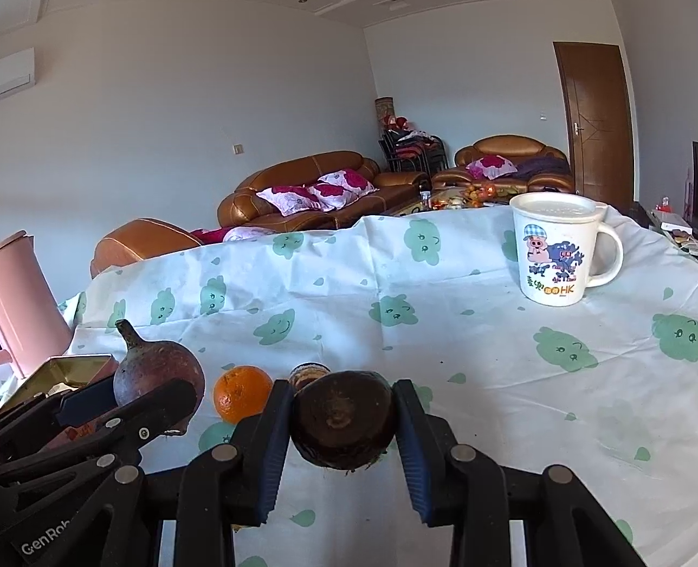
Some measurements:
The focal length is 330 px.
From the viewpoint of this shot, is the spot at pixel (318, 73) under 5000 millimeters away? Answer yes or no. Yes.
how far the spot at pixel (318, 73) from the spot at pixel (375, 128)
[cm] 119.9 centimeters.
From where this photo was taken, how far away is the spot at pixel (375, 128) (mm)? 4300 millimeters.
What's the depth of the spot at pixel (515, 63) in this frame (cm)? 305.1 centimeters.
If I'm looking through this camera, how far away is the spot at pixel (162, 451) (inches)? 7.7 inches.
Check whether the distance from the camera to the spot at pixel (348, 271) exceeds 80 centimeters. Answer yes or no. No.
